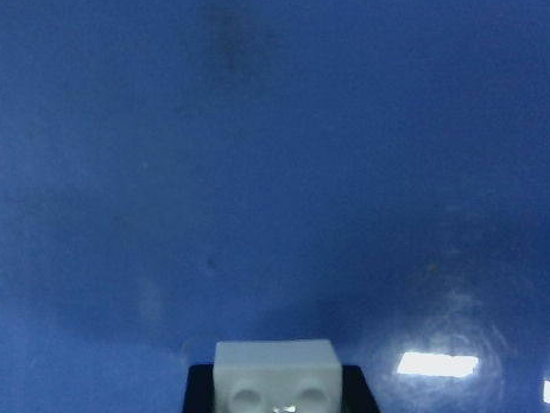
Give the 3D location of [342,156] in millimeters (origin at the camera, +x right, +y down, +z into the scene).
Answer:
(19, -14, 155)

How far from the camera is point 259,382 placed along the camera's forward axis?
0.14 m

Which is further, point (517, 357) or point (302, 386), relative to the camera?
point (517, 357)

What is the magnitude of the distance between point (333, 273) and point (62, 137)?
8.6 cm

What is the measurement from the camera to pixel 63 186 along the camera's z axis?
0.15 metres

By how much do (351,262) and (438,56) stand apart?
6.2cm

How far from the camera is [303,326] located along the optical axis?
160mm

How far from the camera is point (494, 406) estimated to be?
166 mm

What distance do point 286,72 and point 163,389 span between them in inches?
3.87

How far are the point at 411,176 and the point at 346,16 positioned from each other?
0.05 m

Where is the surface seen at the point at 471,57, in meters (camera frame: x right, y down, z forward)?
(0.054, -0.041, 0.153)

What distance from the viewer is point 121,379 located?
0.525 feet

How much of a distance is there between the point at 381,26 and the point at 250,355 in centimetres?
9.6

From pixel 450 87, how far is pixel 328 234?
0.173 ft

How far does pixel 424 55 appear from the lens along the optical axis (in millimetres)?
153

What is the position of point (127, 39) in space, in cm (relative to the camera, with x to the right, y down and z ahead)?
(-4.1, -4.6, 14.9)

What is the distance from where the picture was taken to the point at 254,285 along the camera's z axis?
15.8cm

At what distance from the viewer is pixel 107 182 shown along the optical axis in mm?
153

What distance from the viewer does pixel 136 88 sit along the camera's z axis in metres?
0.15

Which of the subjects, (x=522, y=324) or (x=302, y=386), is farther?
(x=522, y=324)
